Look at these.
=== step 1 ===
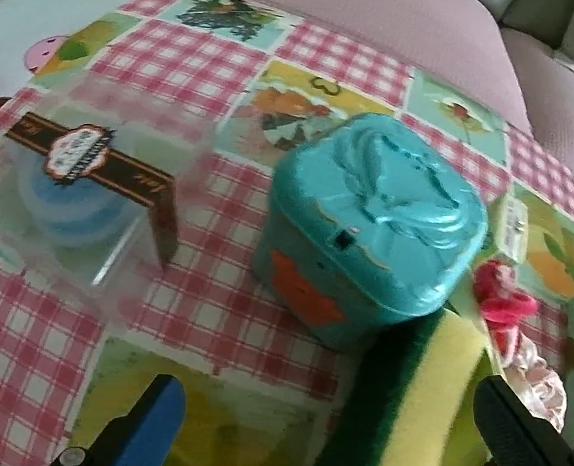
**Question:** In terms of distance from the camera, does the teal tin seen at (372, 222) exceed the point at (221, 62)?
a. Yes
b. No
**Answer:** b

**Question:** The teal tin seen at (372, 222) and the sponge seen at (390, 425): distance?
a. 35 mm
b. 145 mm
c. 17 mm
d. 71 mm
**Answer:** d

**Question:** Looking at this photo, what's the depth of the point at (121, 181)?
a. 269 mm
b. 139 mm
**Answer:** b

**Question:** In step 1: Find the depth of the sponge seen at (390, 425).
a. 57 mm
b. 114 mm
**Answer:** b

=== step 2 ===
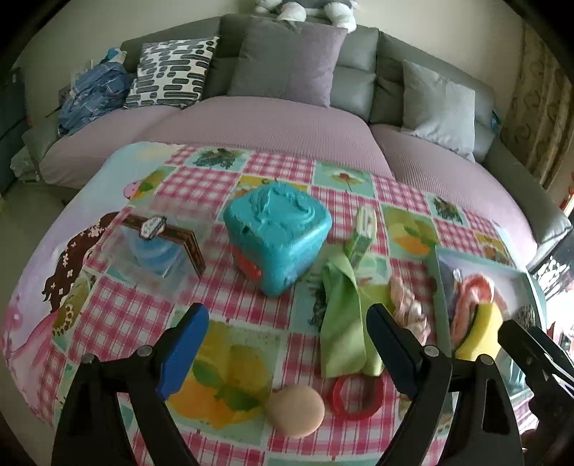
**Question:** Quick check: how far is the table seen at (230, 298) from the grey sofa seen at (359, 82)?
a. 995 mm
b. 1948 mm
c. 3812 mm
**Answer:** a

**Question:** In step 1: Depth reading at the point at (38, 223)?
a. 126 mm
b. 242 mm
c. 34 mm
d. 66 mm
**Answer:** a

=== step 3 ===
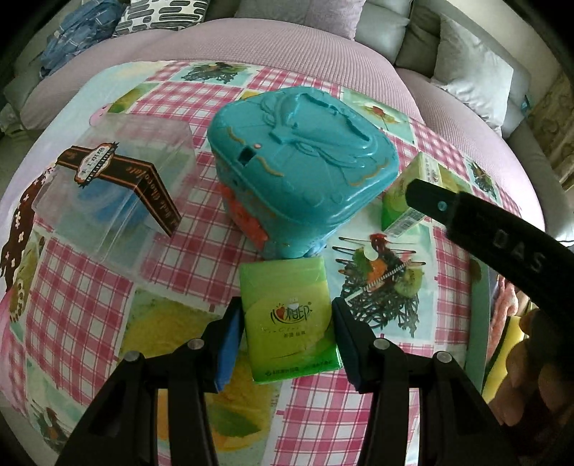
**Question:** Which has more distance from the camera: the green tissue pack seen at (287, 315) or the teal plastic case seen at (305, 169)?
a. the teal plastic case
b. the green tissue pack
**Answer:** b

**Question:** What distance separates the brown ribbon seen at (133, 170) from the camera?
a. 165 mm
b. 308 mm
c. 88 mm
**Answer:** c

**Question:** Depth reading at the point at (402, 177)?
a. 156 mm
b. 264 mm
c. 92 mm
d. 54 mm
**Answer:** a

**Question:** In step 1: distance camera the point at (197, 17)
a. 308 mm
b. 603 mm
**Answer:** a

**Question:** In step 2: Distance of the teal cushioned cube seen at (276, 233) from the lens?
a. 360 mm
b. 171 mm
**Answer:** b

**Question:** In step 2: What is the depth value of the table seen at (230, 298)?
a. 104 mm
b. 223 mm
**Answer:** b

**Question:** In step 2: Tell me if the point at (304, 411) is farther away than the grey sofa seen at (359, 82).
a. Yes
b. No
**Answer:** b

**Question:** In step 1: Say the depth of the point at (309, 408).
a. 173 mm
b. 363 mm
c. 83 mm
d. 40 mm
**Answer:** a

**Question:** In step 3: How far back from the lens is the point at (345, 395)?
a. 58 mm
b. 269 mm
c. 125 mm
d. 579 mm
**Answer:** c

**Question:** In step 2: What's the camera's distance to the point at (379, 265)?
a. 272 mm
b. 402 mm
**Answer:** a

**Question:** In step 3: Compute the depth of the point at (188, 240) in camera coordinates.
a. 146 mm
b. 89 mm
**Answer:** a

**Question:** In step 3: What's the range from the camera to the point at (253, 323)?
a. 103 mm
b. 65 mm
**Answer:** a

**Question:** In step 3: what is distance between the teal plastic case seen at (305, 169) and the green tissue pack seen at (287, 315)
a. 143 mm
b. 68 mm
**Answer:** b

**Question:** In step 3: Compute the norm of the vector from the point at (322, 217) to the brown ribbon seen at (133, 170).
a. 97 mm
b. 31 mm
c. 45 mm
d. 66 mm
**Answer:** a

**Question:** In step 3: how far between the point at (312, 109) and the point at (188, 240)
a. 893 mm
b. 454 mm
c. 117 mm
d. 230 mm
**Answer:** c

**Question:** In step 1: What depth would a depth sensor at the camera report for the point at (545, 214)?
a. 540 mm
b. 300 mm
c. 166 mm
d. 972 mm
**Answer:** b

